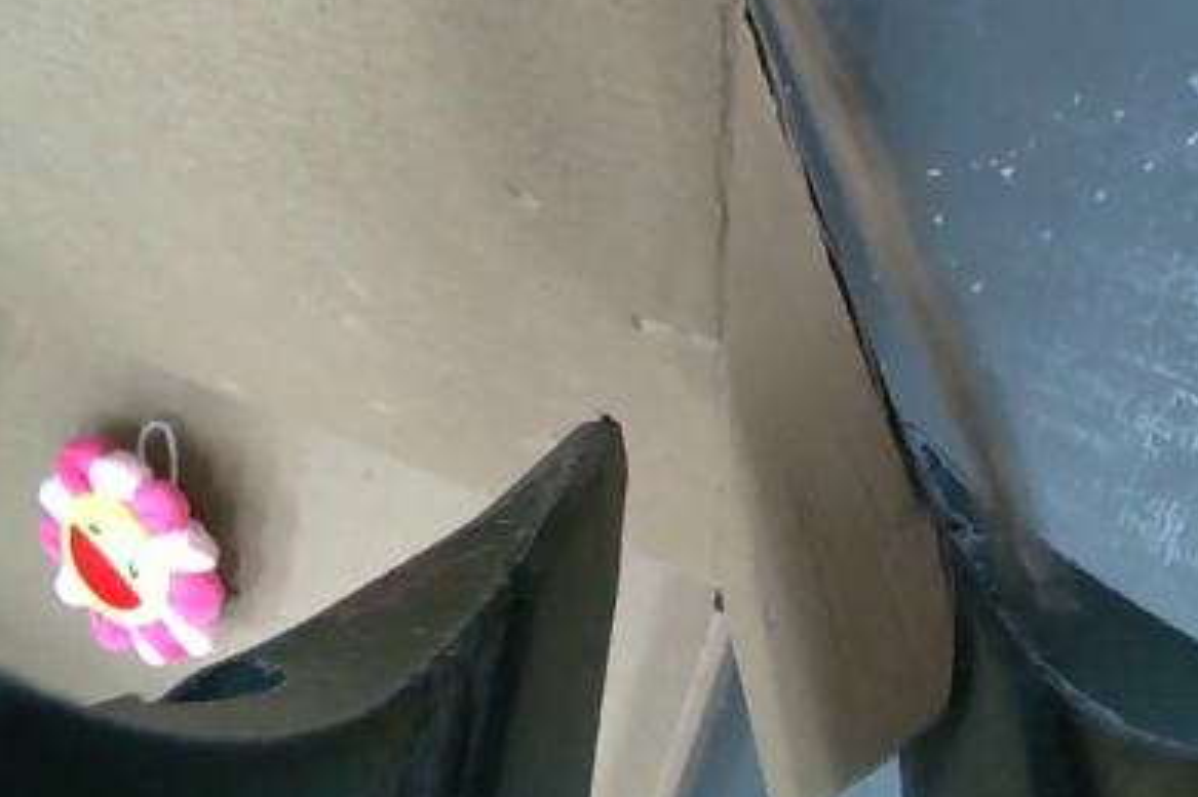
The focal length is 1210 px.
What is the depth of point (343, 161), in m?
0.170
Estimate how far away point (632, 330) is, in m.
0.184
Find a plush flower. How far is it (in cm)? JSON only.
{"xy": [140, 564], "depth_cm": 32.9}
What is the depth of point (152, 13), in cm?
15.4
